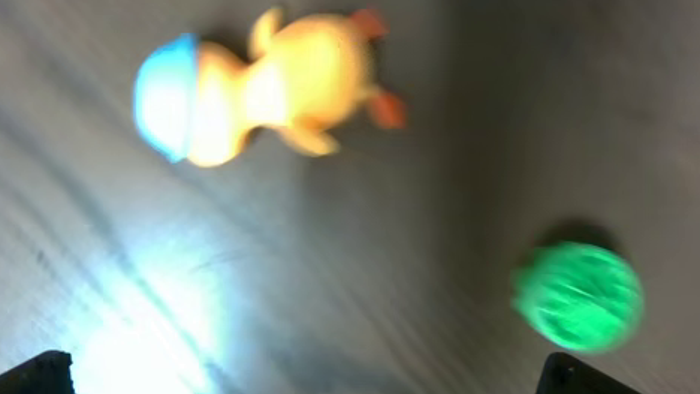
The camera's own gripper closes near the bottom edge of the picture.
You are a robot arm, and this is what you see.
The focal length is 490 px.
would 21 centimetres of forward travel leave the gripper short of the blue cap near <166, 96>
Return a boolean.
false

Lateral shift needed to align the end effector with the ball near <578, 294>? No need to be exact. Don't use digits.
fourteen centimetres to the right

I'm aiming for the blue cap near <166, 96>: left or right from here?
left

